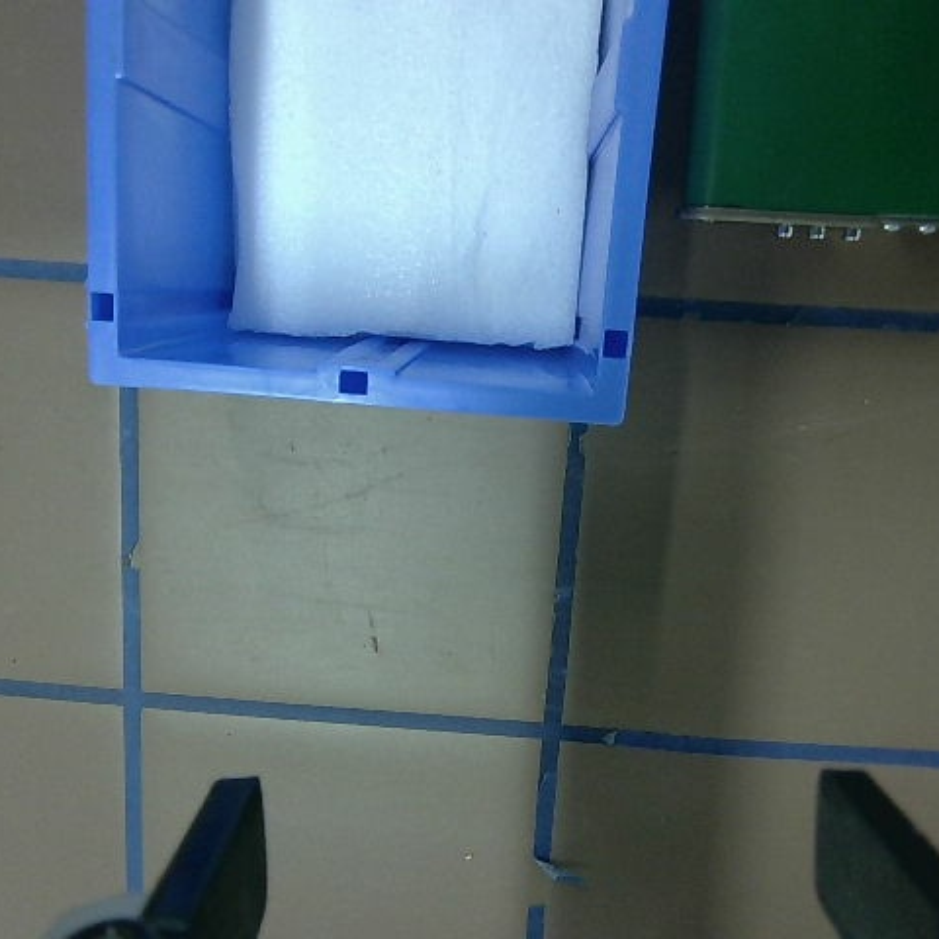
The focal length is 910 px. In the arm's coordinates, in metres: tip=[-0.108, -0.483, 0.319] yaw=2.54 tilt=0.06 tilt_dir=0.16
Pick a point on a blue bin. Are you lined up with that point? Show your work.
Blue bin: pixel (159, 155)
Spot straight below the gripper: (518, 484)
Error right in the image ~ -0.139 m
Error up in the image ~ 0.153 m
Image right, in the arm's axes = (cos(yaw), sin(yaw)) = (cos(2.54), sin(2.54)) = (-0.824, 0.566)
Image up, in the arm's axes = (-sin(yaw), cos(yaw)) = (-0.566, -0.824)
Move = error right * image right + error up * image up = -0.139 * (-0.824, 0.566) + 0.153 * (-0.566, -0.824) = (0.028, -0.205) m
Goal = tip + move = (-0.108, -0.483) + (0.028, -0.205) = (-0.080, -0.688) m
Distance to move = sqrt(0.028**2 + (-0.205)**2) = 0.207 m
Lined up (within 0.02 m)? 0.207 >= 0.02, so no
